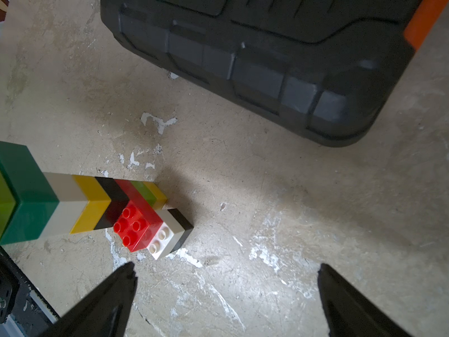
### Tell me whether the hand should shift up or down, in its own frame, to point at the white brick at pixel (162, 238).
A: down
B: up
A

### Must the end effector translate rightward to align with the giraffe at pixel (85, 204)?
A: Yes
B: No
B

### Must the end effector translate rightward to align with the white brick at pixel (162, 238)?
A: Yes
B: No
B

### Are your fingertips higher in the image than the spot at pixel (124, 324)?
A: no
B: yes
B

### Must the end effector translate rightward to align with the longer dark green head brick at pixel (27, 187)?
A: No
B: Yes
A

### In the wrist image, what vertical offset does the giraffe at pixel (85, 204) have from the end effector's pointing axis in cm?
up 0.2 centimeters

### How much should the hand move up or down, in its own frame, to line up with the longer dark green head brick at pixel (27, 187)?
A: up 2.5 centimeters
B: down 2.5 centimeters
A

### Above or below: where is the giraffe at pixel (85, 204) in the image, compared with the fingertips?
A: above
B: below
A

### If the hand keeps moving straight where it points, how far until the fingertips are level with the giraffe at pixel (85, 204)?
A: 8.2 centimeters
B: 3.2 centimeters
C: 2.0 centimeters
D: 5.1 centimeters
D

